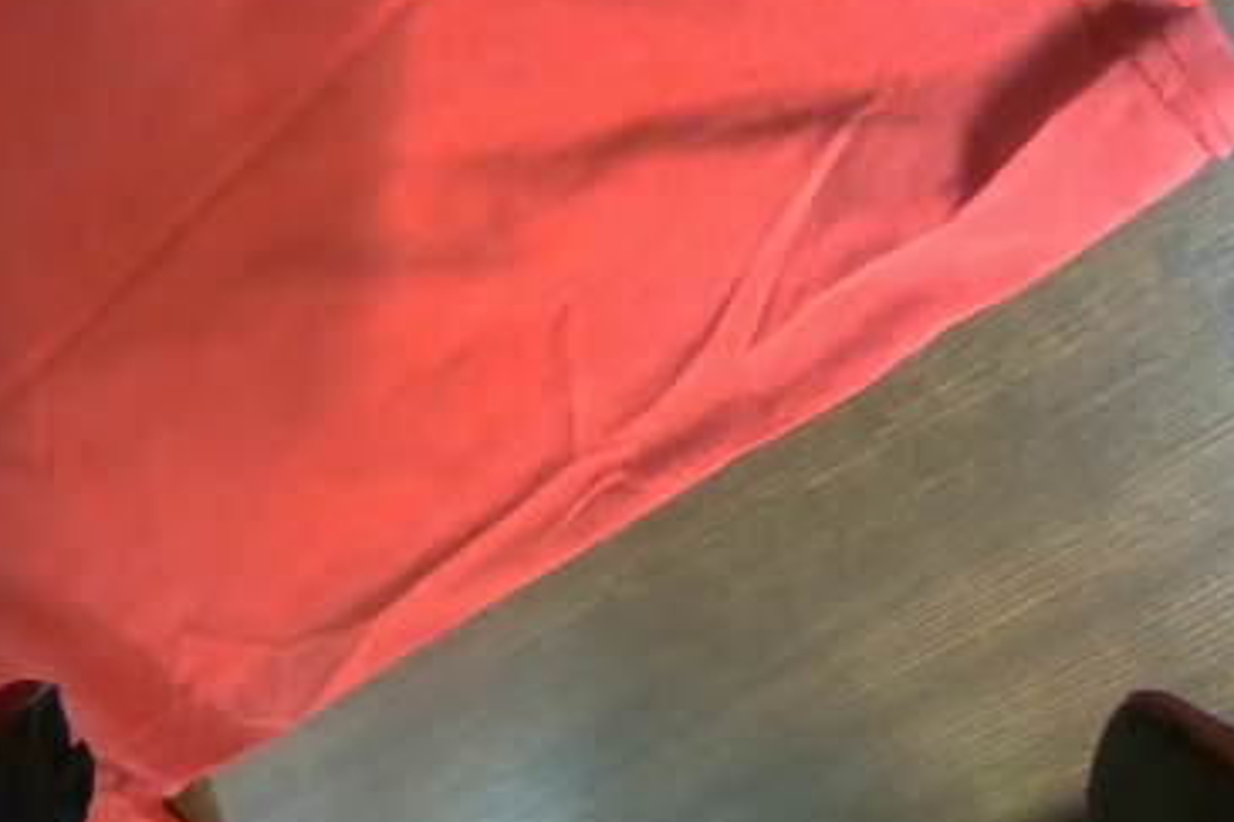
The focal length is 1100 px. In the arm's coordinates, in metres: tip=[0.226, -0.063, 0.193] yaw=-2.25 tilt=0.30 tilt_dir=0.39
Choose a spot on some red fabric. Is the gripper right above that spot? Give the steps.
Red fabric: pixel (251, 153)
Spot straight below the gripper: (797, 265)
Error right in the picture ≈ -0.155 m
Error up in the picture ≈ 0.024 m
Picture right, in the arm's axes = (cos(yaw), sin(yaw)) = (cos(-2.25), sin(-2.25)) = (-0.628, -0.778)
Picture up, in the arm's axes = (-sin(yaw), cos(yaw)) = (0.778, -0.628)
Move = error right × picture right + error up × picture up = -0.155 × (-0.628, -0.778) + 0.024 × (0.778, -0.628) = (0.116, 0.106) m
Goal = tip + move = (0.226, -0.063) + (0.116, 0.106) = (0.342, 0.043) m
Length of the move = √(0.116² + 0.106²) = 0.157 m
Lined up (within 0.02 m)? 0.157 ≥ 0.02, so no
